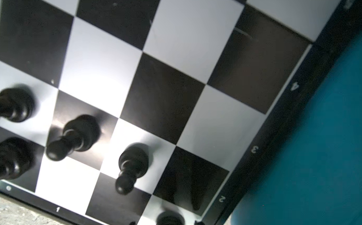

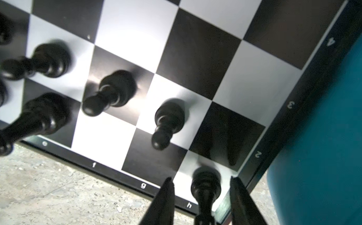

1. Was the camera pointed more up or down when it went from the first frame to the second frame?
down
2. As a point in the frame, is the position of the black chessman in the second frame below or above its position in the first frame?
above
